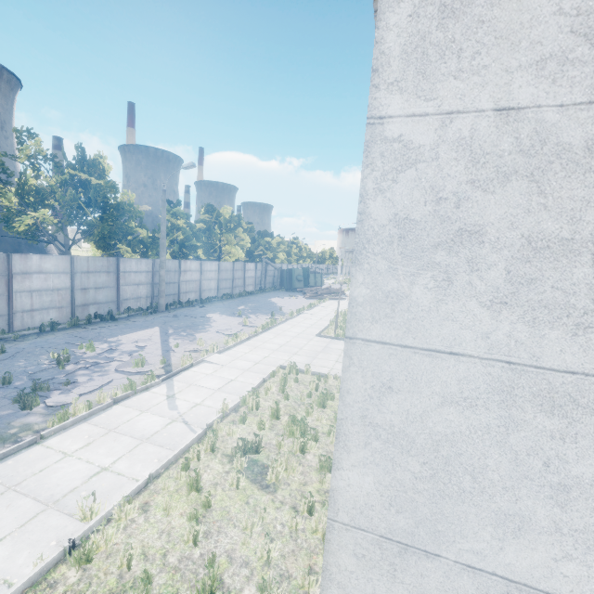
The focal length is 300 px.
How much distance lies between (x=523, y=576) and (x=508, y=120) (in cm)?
263

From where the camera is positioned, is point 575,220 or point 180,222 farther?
point 180,222

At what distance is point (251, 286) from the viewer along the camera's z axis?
37844 mm

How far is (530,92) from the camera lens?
1.55 m

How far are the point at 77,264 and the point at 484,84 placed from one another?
2019 cm

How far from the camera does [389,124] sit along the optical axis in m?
1.77

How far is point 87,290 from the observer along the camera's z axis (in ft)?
57.3

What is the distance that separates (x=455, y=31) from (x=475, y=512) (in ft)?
9.18

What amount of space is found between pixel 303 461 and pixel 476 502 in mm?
5471

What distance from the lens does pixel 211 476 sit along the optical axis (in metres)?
5.97

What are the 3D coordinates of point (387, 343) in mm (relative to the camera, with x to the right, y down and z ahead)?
(577, 299, 1893)

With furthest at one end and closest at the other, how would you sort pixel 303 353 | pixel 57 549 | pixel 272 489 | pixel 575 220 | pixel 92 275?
pixel 92 275 → pixel 303 353 → pixel 272 489 → pixel 57 549 → pixel 575 220

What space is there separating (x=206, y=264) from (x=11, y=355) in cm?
1792

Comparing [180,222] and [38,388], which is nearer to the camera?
[38,388]

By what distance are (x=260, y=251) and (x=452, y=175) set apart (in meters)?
45.2

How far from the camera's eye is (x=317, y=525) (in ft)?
15.8

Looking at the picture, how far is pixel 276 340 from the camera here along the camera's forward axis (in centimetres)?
1639

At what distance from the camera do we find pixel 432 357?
1.82m

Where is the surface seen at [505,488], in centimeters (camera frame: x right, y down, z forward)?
(123, 113, 176)

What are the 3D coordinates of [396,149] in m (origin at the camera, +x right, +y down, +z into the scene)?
(0.60, -0.88, 1.77)

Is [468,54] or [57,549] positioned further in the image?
[57,549]

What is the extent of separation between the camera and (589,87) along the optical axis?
1476mm

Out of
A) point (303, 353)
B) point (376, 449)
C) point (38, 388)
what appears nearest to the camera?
point (376, 449)
